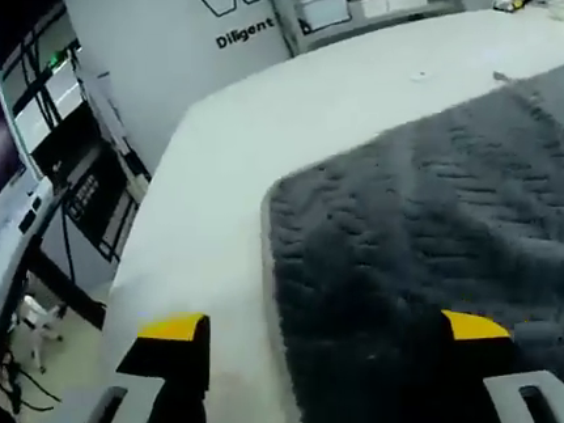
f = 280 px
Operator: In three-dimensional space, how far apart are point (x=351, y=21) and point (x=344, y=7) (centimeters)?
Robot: 22.1
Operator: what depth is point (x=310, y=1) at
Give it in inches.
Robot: 68.0
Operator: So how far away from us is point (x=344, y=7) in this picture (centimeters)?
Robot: 181.2
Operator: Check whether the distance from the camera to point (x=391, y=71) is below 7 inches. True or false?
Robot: False
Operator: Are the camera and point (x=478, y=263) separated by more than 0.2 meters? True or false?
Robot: False
